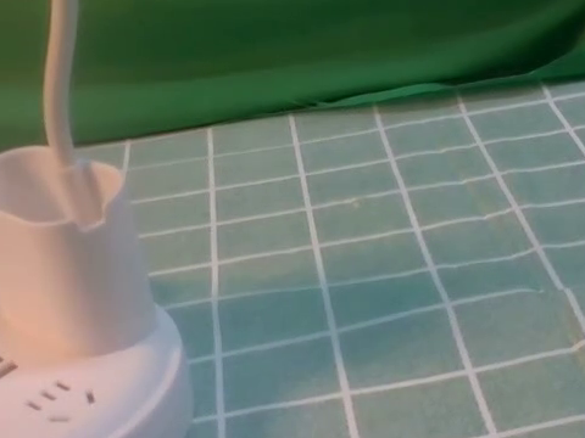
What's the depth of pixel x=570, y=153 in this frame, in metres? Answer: 0.549m
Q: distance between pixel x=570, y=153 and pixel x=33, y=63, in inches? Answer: 12.1in
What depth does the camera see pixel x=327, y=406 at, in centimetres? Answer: 40.5cm
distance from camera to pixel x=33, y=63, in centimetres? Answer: 65.0cm
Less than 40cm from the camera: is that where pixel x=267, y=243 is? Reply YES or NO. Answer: NO
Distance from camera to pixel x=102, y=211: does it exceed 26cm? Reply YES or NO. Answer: YES
